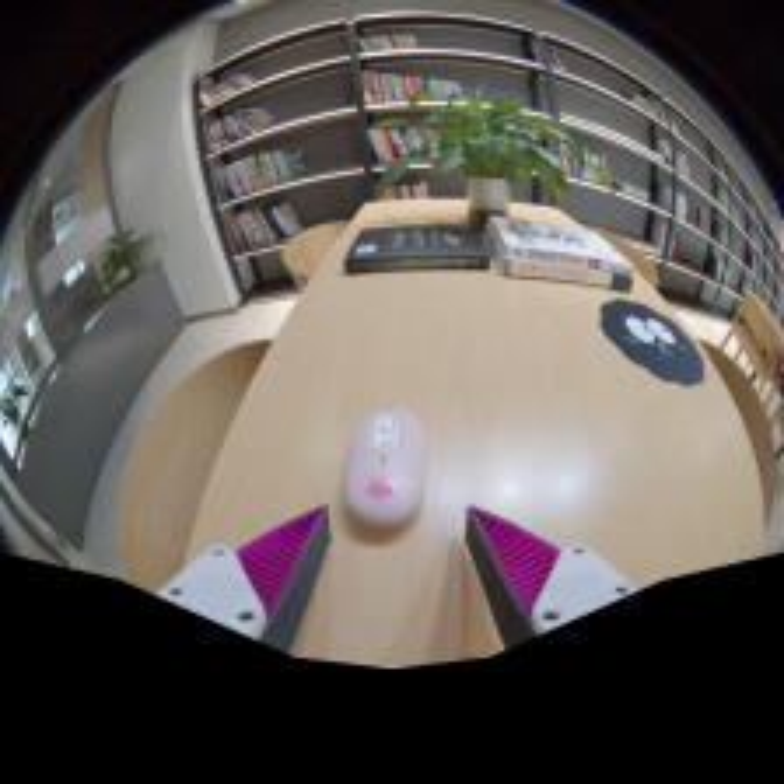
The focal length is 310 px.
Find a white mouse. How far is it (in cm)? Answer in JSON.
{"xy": [386, 474], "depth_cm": 20.4}
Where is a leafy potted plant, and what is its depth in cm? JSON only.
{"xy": [495, 145], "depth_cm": 39.7}
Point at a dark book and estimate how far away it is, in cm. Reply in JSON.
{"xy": [390, 250], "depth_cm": 49.3}
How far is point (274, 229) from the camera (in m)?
1.82
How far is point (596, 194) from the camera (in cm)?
151.6
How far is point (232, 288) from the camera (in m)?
2.02
